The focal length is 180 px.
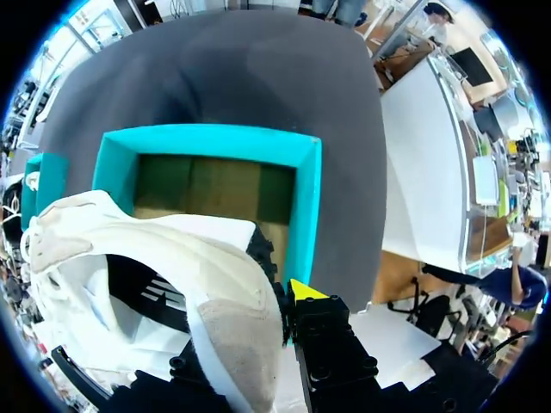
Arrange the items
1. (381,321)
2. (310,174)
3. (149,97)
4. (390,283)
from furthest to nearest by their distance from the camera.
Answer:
(390,283)
(381,321)
(149,97)
(310,174)

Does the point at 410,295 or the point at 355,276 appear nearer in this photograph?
the point at 355,276

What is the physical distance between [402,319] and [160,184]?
1813mm

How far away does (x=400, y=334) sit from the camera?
2.931 feet

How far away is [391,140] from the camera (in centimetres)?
89.8

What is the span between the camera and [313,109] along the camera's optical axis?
37.4 cm

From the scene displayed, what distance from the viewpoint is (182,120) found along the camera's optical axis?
34.6 cm

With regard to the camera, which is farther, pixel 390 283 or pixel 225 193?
pixel 390 283

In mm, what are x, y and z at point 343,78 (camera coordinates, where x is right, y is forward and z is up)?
(196, 385, 370)

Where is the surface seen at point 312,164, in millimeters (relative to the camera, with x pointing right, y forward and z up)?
(53, 240, 63)

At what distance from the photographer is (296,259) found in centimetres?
28.0

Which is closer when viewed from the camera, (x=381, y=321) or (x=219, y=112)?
(x=219, y=112)

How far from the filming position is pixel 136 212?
33.2 cm

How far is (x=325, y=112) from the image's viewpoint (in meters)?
0.377

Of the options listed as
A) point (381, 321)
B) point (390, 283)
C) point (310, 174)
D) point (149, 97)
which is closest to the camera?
point (310, 174)

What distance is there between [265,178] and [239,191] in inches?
2.27

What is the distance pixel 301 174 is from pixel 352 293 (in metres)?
0.311

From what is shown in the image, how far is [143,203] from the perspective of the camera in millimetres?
335

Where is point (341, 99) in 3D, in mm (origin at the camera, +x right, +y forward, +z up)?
(173, 383, 286)

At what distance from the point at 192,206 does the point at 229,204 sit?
0.079m

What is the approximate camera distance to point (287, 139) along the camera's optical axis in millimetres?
236

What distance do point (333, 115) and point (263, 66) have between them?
0.733ft

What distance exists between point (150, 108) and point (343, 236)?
0.573m
